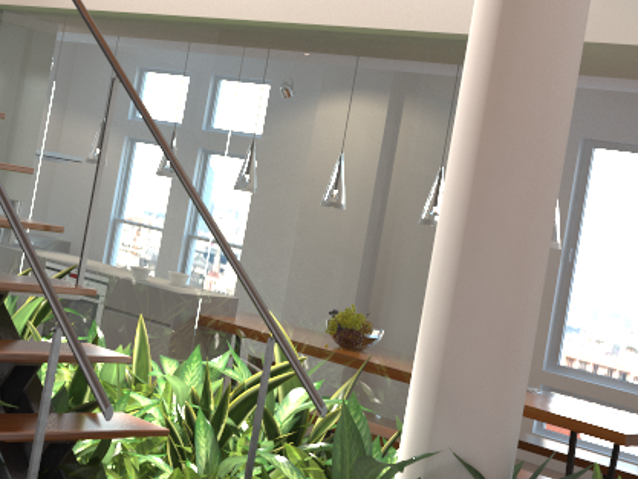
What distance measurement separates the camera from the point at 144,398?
5.07 metres

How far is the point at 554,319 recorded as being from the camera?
395 inches

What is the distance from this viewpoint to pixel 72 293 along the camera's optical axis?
4109 millimetres

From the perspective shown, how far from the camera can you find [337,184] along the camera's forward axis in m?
5.48

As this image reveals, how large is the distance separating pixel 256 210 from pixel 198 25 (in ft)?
3.04

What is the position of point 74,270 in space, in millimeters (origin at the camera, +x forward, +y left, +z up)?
(6368, 1154, -148)

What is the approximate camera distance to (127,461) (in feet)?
14.8

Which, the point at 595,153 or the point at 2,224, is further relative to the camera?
the point at 595,153

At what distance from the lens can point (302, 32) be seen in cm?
565

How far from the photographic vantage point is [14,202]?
21.9ft

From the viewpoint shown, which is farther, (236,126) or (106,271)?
(106,271)

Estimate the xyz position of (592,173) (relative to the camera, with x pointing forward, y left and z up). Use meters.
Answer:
(9.97, -1.94, 0.48)

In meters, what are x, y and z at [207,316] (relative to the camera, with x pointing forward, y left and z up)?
(5.84, 0.48, -0.33)

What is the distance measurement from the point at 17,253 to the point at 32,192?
1.03 feet

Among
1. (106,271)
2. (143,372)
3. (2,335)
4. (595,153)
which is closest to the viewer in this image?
(2,335)

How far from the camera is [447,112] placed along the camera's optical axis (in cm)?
520

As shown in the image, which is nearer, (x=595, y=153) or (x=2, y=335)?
(x=2, y=335)

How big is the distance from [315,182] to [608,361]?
482 cm

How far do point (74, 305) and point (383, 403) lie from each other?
1775 millimetres

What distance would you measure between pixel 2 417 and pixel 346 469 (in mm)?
989

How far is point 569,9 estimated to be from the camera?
397 cm

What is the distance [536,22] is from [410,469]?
4.37 ft

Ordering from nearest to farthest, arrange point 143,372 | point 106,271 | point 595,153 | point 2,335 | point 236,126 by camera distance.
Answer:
1. point 2,335
2. point 143,372
3. point 236,126
4. point 106,271
5. point 595,153
